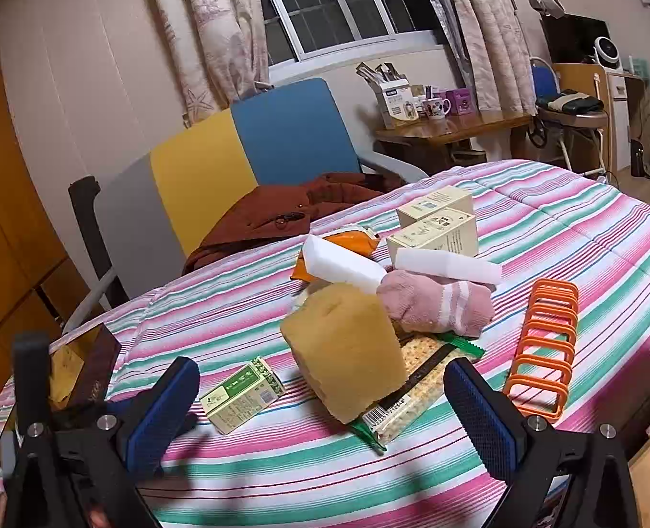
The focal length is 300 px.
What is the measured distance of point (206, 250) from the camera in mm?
590

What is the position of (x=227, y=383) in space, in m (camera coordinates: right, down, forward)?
(-0.084, 0.103, 0.230)

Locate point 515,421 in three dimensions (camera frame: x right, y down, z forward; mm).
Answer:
(55, 45, 63)

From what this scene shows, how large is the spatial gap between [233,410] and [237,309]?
0.195 m

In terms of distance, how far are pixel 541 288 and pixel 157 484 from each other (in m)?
0.393

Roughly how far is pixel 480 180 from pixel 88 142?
1633 millimetres

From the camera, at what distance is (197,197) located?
1.000 metres

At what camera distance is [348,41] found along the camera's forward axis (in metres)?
1.150

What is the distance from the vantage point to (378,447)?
0.561ft

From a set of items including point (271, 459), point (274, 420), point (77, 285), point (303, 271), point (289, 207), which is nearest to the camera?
point (271, 459)

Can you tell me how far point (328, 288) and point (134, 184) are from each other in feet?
3.722

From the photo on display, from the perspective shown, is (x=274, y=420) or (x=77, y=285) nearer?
(x=274, y=420)

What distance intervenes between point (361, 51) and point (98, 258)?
1.614 meters

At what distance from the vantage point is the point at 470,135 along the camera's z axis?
821 mm

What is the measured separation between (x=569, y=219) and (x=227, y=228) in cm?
62.0

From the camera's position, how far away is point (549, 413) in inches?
5.27

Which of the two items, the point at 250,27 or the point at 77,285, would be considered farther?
the point at 77,285

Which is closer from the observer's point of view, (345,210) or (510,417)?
(510,417)

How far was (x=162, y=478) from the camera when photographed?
0.591 ft

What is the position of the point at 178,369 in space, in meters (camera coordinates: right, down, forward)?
(-0.052, 0.037, 0.091)

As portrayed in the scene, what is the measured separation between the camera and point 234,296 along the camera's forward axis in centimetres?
42.7

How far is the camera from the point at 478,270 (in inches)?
8.89

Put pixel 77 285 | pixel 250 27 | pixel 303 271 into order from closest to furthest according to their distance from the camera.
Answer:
pixel 303 271, pixel 250 27, pixel 77 285
